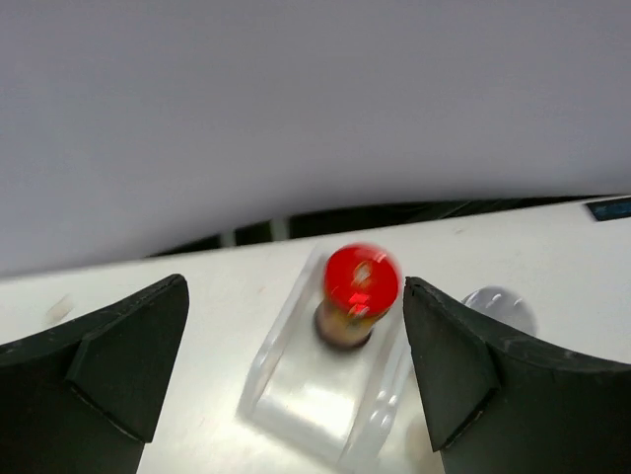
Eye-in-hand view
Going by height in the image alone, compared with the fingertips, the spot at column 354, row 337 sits lower.
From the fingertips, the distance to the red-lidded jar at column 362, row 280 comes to 18 centimetres.
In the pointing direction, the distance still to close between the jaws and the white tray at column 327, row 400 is 4 centimetres.
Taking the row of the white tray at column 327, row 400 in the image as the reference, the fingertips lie above it.
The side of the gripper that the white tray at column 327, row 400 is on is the right.
